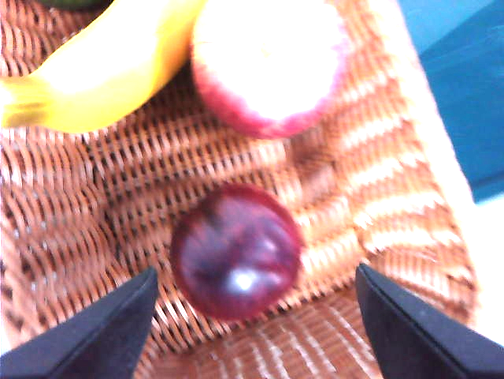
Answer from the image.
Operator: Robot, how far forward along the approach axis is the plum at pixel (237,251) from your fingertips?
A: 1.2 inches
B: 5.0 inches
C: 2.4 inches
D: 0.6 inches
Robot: D
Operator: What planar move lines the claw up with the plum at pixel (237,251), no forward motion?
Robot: left 0.3 inches and up 0.0 inches
